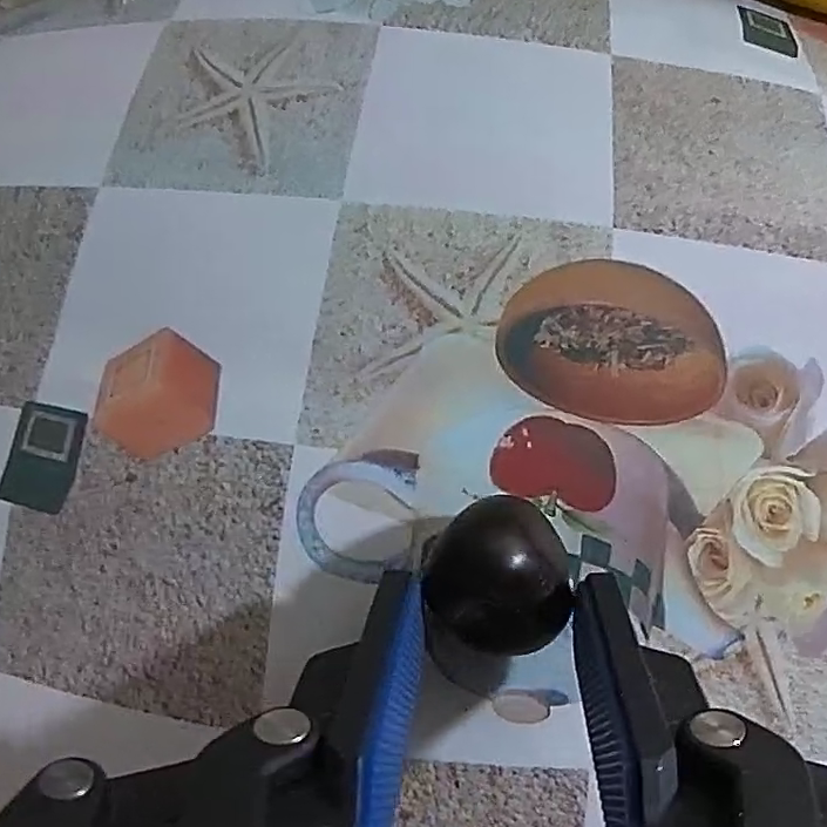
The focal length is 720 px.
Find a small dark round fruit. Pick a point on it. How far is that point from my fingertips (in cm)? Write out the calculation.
Where the fingertips would meet: at (487, 589), depth ≈ 13.1 cm
Small dark round fruit: at (500, 594), depth ≈ 11.6 cm
Ahead = object depth - fingertip depth = 11.6 - 13.1 = -1.5 cm
Right of the fingertips ≈ 0.2 cm
Down from the fingertips ≈ -0.3 cm
Total distance = sqrt(ahead^2 + right^2 + down^2) = sqrt((-1.5)^2 + 0.2^2 + (-0.3)^2) = 1.5 cm
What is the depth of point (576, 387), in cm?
15.8
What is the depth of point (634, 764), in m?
0.07
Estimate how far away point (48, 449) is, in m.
0.14
